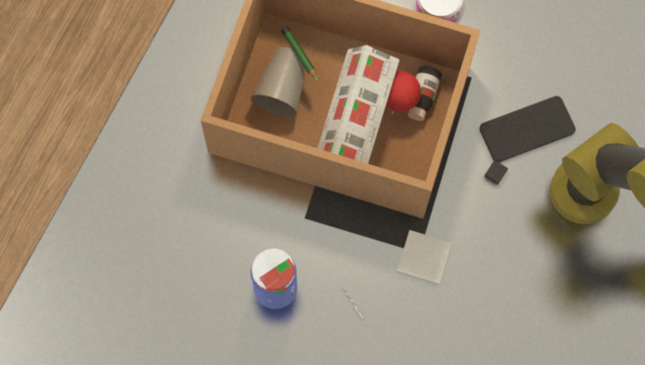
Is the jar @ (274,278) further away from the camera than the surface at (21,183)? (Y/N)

N

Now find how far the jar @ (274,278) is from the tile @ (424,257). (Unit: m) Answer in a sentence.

The straight-line distance between the tile @ (424,257) and the jar @ (274,278) is 0.30 metres.

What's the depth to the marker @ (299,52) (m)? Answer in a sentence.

From the viewpoint of this photo, the marker @ (299,52) is 2.40 metres away.

